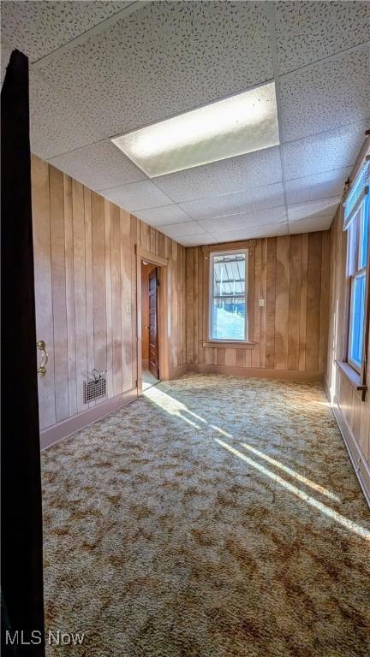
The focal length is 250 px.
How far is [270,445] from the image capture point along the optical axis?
2.17 m

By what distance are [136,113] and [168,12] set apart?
59 centimetres

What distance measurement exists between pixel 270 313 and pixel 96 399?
321cm

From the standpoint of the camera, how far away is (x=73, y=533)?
4.25ft

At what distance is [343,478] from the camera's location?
171cm

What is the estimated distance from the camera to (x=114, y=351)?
10.0ft

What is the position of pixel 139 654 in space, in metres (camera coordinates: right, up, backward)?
(-0.15, -1.05, -0.82)

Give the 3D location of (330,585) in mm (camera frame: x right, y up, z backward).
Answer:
(587, -1042, -1031)

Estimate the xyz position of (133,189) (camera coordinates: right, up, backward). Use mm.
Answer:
(-541, 1453, -2660)

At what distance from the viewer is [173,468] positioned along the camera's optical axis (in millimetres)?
1850

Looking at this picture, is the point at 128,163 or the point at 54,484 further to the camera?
the point at 128,163

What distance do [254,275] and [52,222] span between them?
3370 mm

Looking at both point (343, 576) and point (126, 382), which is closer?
point (343, 576)

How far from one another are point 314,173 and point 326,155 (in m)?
0.31

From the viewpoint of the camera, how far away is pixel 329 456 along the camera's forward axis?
199cm

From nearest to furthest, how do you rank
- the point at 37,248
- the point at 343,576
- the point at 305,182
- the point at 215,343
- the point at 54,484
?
1. the point at 343,576
2. the point at 54,484
3. the point at 37,248
4. the point at 305,182
5. the point at 215,343

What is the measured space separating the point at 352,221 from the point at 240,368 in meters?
3.02

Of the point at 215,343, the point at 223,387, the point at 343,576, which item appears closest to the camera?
the point at 343,576

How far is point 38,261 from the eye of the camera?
6.93ft

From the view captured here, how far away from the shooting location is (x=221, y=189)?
106 inches

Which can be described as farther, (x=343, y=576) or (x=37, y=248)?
(x=37, y=248)

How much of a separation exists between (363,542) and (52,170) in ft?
10.9

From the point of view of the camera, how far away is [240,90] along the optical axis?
1459 millimetres
